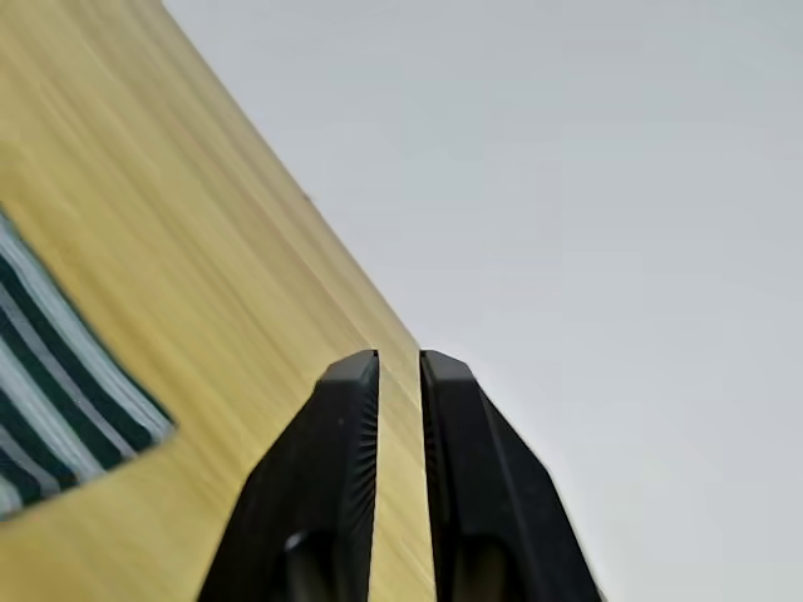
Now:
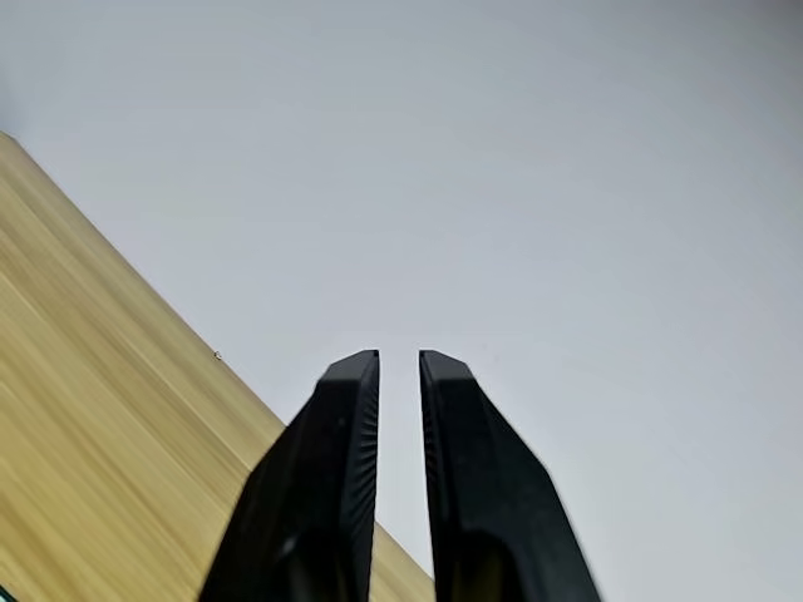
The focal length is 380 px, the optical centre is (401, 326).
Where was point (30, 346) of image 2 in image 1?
[124, 126]
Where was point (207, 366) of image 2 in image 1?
[307, 211]
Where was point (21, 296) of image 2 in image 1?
[112, 69]
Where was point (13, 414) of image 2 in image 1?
[105, 192]
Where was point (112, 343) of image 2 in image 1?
[212, 154]
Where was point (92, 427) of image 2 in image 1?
[197, 235]
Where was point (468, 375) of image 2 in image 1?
on the gripper
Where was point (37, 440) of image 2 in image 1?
[135, 230]
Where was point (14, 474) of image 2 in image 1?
[107, 261]
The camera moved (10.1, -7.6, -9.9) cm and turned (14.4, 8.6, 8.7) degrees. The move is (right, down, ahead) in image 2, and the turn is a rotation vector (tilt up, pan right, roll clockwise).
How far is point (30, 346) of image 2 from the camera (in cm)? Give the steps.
Match in image 1: (124, 126)
Lens distortion: small
Corrected for the turn = (124, 126) rotated by (-14.4, -8.6, -8.7) degrees = (33, 266)
Parallax in y = 266 - 346 = -80 px
Pixels from centre = 266 - 326 = -60 px
Depth = (focal length * move down - pixels from centre * move ahead) / parallax = (380 * (-7.6) - (-60) * (-9.9)) / (-80) = (-2888 - 594) / (-80) = -3482 / (-80) = 43.5 cm
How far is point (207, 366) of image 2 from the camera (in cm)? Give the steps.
Match in image 1: (307, 211)
Lens distortion: small
Corrected for the turn = (307, 211) rotated by (-14.4, -8.6, -8.7) degrees = (239, 326)
Parallax in y = 326 - 366 = -40 px
Pixels from centre = 326 - 326 = 0 px
Depth = (focal length * move down - pixels from centre * move ahead) / parallax = (380 * (-7.6) - 0 * (-9.9)) / (-40) = (-2888 - 0) / (-40) = -2888 / (-40) = 72.2 cm
